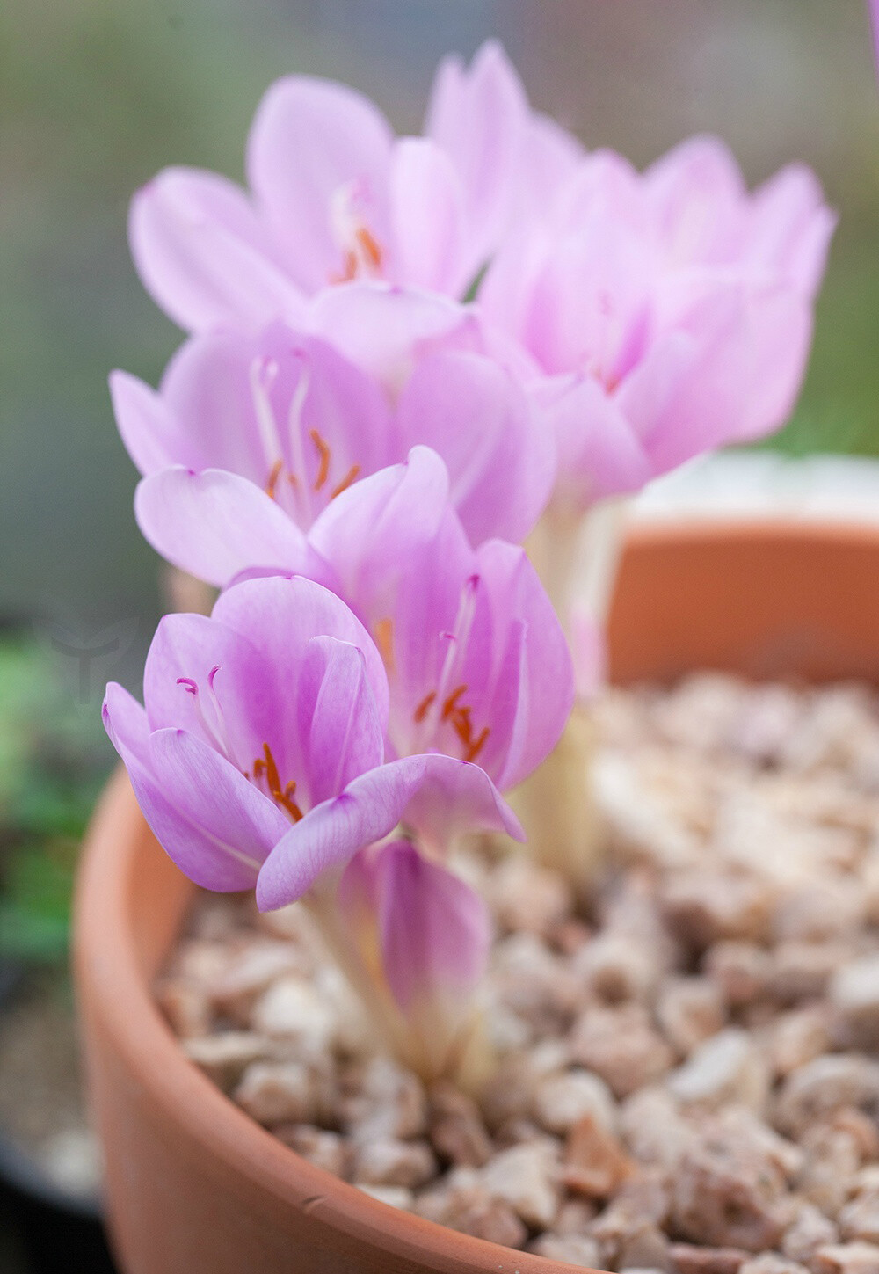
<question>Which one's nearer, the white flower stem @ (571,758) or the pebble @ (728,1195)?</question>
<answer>The pebble.</answer>
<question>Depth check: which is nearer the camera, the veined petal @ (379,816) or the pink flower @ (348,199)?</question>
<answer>The veined petal.</answer>
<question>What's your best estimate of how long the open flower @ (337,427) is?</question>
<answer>About 46 mm.</answer>
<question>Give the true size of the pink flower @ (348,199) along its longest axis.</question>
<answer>About 51 mm.</answer>
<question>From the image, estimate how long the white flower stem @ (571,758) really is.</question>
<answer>About 53 mm.</answer>
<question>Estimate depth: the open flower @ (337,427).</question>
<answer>About 214 mm.</answer>
